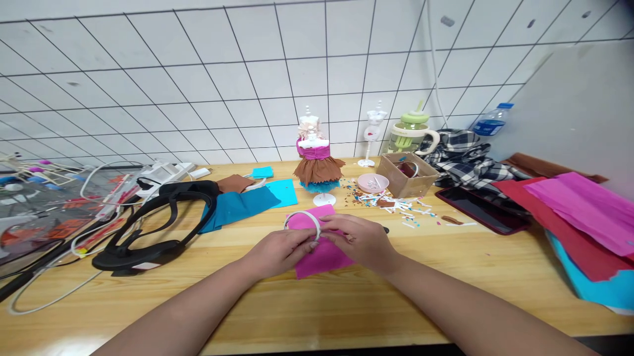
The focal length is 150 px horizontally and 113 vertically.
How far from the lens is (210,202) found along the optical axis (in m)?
0.399

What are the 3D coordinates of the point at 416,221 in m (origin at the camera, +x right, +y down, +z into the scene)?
(0.222, 0.130, 0.364)

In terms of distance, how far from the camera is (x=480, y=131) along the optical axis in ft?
1.623

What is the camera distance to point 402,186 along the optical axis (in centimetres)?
38.9

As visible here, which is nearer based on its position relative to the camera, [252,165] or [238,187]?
[238,187]

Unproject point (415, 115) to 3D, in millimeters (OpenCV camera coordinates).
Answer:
(261, -244, 436)

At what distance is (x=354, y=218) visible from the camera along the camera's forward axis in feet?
0.789

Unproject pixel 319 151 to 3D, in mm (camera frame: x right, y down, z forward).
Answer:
(-6, -68, 278)

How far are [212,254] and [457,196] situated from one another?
64.7 cm

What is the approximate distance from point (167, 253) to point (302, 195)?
31.7cm

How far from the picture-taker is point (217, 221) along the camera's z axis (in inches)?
14.80

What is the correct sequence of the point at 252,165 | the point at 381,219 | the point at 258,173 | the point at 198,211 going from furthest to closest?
the point at 252,165 > the point at 258,173 > the point at 198,211 > the point at 381,219

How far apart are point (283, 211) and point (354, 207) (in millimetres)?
191

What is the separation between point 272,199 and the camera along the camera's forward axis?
1.463ft

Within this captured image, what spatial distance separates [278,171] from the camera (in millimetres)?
575

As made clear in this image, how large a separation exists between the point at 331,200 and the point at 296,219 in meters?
0.111

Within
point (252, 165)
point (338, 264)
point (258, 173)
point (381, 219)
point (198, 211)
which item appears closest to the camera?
point (338, 264)

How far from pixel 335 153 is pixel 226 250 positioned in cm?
123.8

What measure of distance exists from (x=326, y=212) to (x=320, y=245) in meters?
0.100

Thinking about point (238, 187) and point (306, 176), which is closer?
point (306, 176)

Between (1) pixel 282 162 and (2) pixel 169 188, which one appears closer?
(2) pixel 169 188

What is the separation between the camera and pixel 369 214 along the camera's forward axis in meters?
0.391

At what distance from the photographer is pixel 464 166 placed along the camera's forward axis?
0.386 meters
